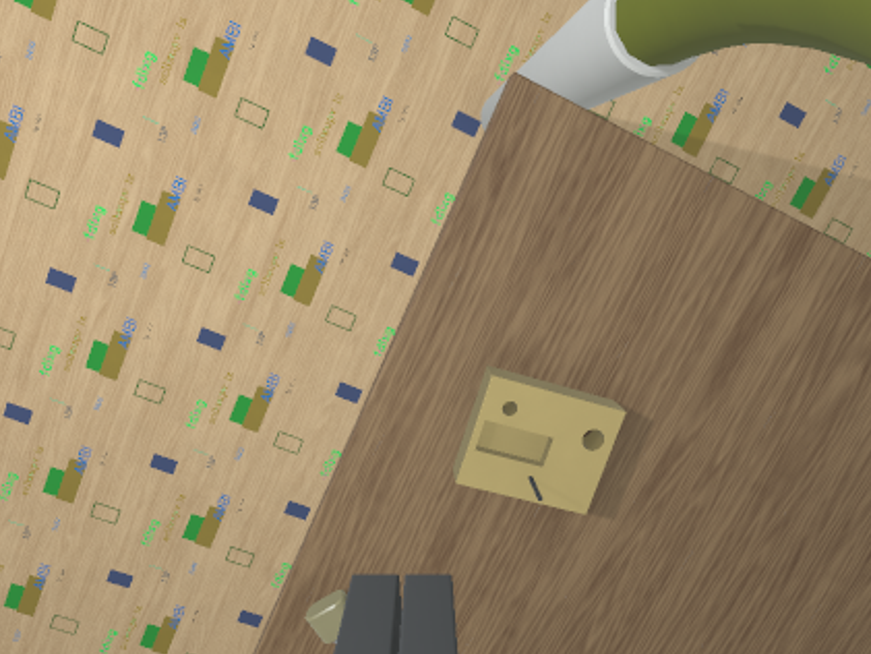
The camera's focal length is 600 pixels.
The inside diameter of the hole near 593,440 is 2.0 cm.
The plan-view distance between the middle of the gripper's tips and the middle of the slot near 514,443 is 16.6 cm.
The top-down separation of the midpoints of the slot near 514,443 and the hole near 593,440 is 7.1 cm.
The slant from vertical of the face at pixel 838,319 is 90°.
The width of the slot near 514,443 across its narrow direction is 2.9 cm.
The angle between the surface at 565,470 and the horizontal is 0°.
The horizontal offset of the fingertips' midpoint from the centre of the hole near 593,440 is 21.5 cm.
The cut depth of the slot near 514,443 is 1.1 cm.
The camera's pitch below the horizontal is 77°.
